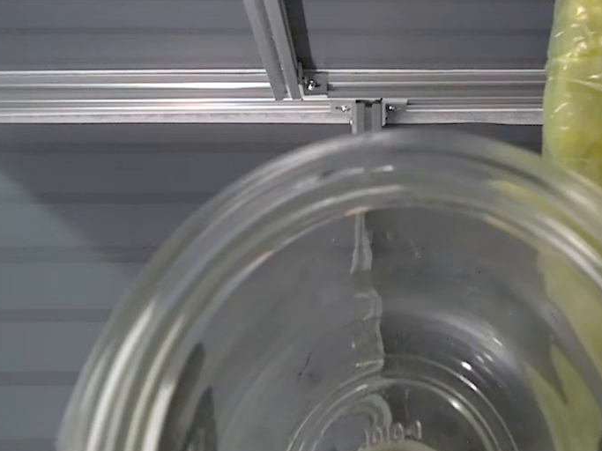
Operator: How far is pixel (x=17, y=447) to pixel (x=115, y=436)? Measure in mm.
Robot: Looks like 621 mm.
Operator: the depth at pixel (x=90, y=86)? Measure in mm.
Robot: Its depth is about 698 mm.
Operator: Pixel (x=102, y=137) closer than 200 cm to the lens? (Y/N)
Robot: Y
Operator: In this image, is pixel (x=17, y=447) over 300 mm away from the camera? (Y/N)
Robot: Y
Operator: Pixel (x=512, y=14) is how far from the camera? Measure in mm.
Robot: Roughly 526 mm from the viewpoint.
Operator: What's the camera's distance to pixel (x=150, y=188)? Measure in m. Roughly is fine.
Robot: 0.69 m.
